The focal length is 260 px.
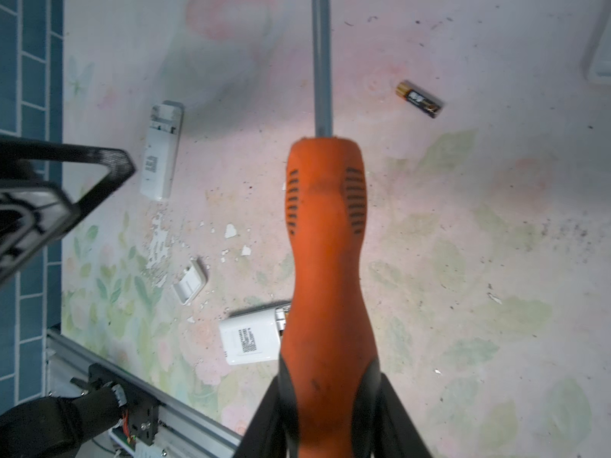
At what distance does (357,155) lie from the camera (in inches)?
2.62

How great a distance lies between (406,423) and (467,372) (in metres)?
0.193

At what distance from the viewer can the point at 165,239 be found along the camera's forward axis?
1.366ft

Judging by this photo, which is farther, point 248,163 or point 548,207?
point 248,163

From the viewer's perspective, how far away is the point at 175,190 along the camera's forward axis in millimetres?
405

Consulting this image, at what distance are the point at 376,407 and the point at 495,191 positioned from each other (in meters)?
0.201

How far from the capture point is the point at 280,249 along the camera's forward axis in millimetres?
307

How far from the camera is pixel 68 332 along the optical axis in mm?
582

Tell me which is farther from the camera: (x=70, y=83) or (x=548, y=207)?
(x=70, y=83)

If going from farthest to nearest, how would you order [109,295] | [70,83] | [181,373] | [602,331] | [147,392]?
1. [70,83]
2. [109,295]
3. [147,392]
4. [181,373]
5. [602,331]

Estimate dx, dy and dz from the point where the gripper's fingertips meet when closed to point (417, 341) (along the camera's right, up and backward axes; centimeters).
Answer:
(9.7, -4.3, -13.7)

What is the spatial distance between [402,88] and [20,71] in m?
0.771

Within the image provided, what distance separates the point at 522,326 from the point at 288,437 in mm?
215

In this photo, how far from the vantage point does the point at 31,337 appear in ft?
2.007

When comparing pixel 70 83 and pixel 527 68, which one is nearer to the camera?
pixel 527 68

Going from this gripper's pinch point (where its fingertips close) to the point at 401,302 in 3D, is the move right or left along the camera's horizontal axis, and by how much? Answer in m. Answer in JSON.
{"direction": "right", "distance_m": 0.085}

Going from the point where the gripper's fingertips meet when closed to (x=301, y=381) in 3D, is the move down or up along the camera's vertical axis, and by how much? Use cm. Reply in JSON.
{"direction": "up", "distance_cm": 1.9}

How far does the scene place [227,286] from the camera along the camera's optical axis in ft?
1.150

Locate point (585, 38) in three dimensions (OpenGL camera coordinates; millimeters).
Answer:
(202, 129, -175)

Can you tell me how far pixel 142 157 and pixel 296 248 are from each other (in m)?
0.473

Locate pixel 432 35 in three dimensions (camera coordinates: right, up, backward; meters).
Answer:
(0.114, 0.161, -0.228)

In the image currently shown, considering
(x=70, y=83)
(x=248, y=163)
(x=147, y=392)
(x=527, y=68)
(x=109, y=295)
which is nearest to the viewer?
(x=527, y=68)

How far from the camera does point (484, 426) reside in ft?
0.656

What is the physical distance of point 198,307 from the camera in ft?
1.241

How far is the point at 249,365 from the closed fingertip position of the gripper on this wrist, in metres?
0.273

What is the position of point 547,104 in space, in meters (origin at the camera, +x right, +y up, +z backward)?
(0.185, 0.089, -0.185)

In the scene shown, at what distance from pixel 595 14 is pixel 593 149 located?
8.9cm
